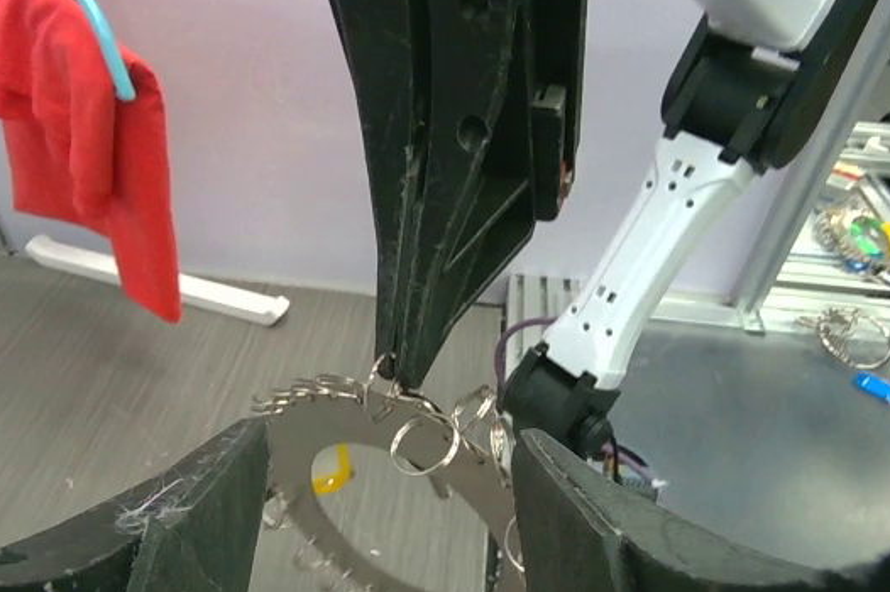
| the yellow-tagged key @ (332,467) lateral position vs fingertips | left by 0.8 in |
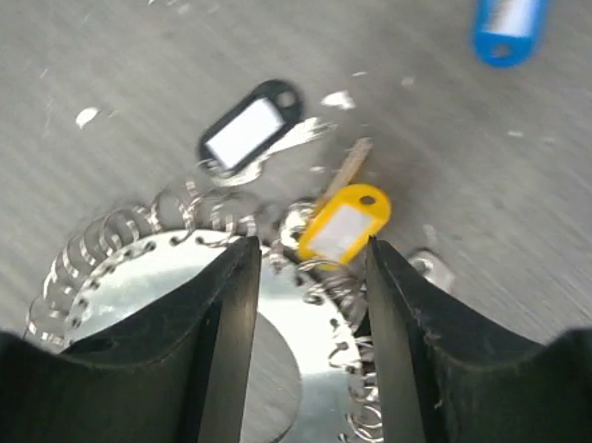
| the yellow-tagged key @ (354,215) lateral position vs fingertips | right by 0.6 in |
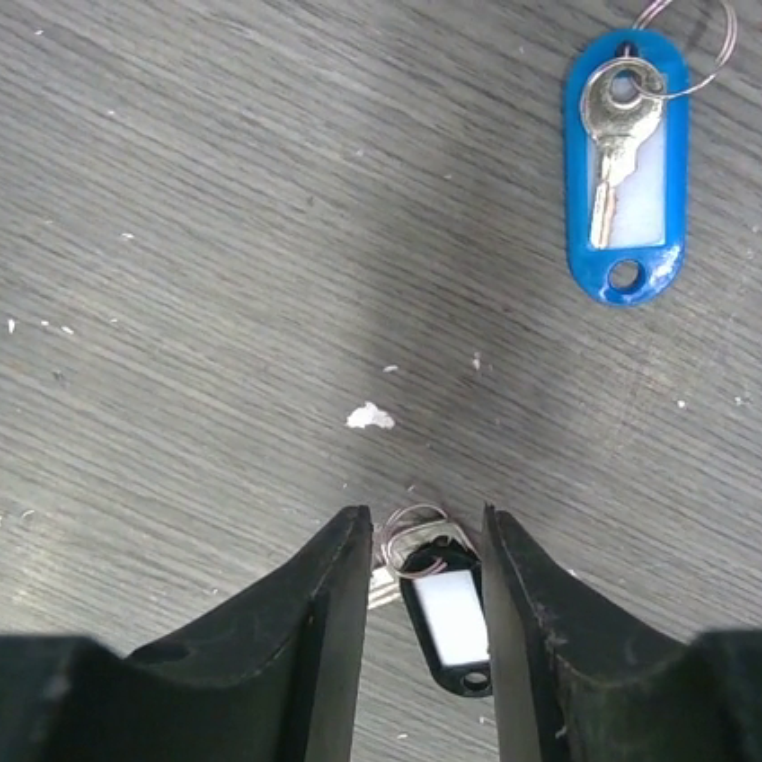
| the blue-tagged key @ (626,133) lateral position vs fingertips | right by 1.5 in |
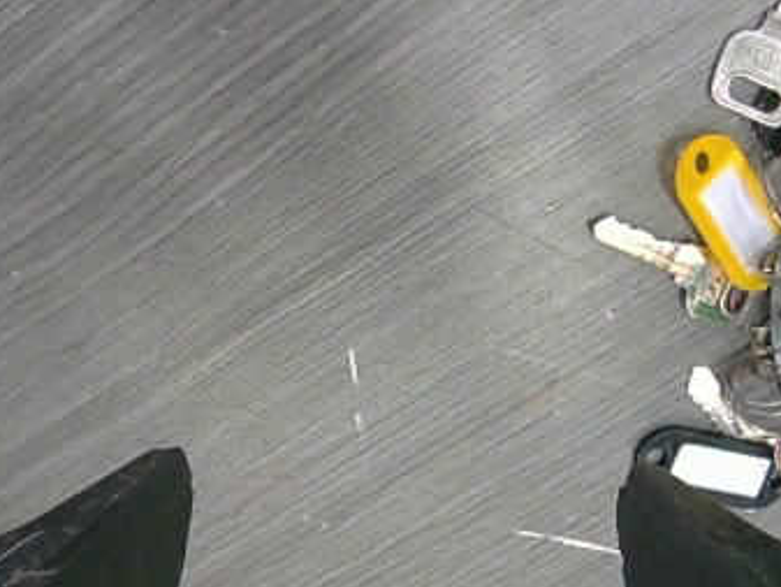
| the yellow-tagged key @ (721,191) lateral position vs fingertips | right by 3.3 in |
